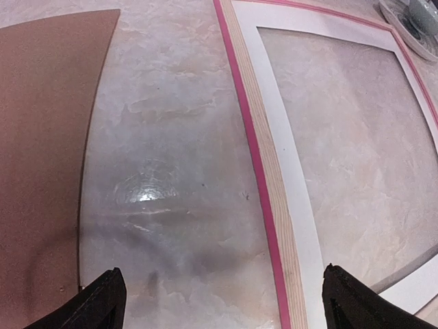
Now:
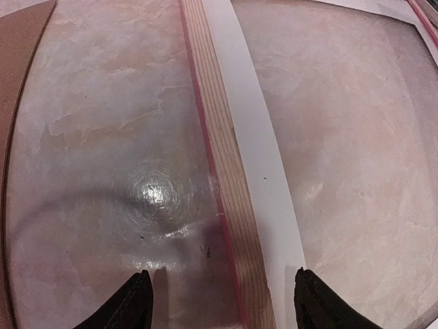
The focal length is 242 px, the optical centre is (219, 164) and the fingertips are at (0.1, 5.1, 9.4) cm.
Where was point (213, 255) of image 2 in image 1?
[251, 198]
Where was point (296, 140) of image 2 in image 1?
[302, 130]
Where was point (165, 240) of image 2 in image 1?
[218, 187]
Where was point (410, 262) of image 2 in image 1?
[386, 223]
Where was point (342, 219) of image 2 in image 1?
[333, 183]
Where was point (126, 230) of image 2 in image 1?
[191, 179]
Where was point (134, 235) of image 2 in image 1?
[197, 183]
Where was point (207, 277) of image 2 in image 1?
[246, 213]
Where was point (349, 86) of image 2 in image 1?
[338, 97]
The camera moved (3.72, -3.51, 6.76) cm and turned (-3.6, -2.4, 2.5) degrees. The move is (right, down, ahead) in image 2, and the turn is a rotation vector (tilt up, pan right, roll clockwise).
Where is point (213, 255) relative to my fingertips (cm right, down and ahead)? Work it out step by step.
Same point in image 1: (251, 198)
Lens distortion: small
With the camera's turn undone = (251, 198) rotated by (3.6, 2.4, -2.5) degrees = (262, 181)
Disparity in y = 181 - 255 = -74 px
Pixels from centre = 181 - 164 = 17 px
Depth = (focal length * move down - pixels from centre * move ahead) / disparity = (242 * (-3.51) - 17 * 6.76) / (-74) = (-849.42 - 114.92) / (-74) = -964.34 / (-74) = 13.0 cm
Right of the camera: about -0.3 cm
Down from the camera: about 5.1 cm
From the fingertips = (right, down, depth) - fingertips = (-0.3, 5.1, 13.0) - (0.1, 5.1, 9.4) = (-0.4, 0.0, 3.6) cm
Would the fingertips close on that exact spot? no
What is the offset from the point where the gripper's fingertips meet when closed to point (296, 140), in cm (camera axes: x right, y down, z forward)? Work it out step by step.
Same point in image 1: (302, 130)
Lens distortion: too large to triangulate
Estimated depth: about 14.7 cm
Right of the camera: about 4.9 cm
Down from the camera: about -1.5 cm
From the fingertips = (right, down, depth) - fingertips = (4.9, -1.5, 14.7) - (0.1, 5.1, 9.4) = (4.8, -6.6, 5.3) cm
Would the fingertips close on that exact spot? no
